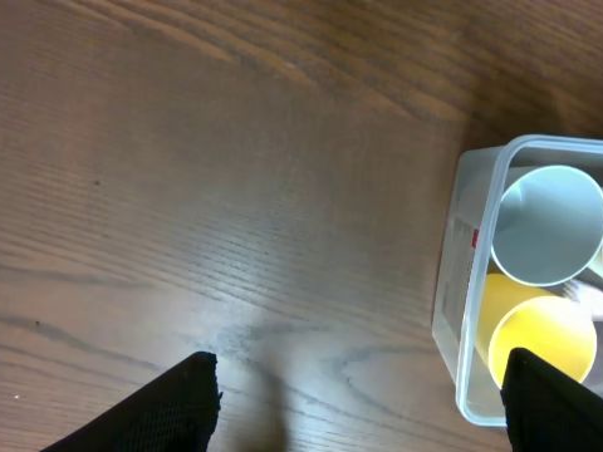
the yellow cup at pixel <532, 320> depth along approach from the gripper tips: 5.8 in
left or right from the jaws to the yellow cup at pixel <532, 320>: Right
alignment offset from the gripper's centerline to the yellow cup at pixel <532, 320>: Right: 4.8 in, down: 4.1 in
